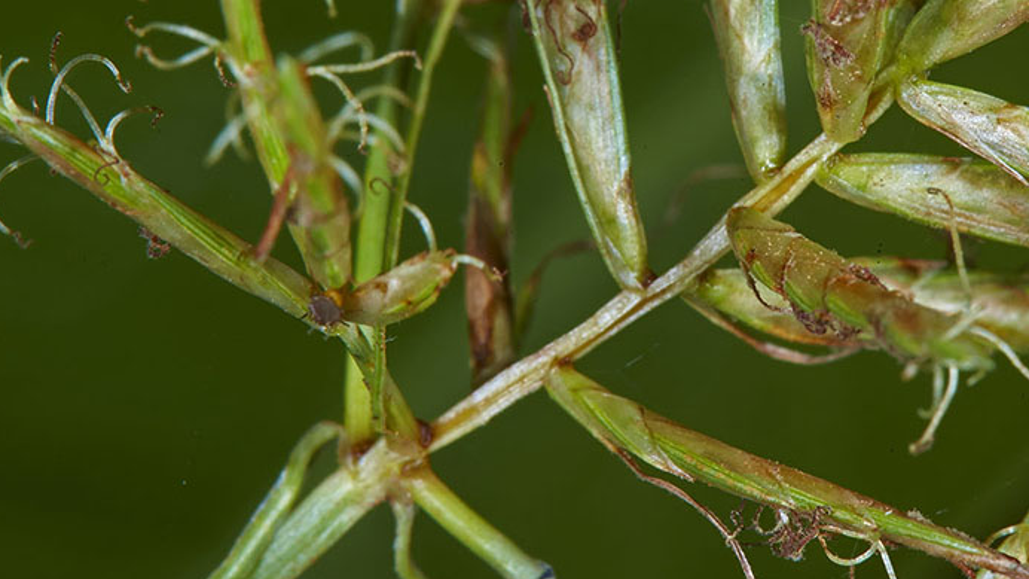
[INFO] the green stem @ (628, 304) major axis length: 1.2 cm
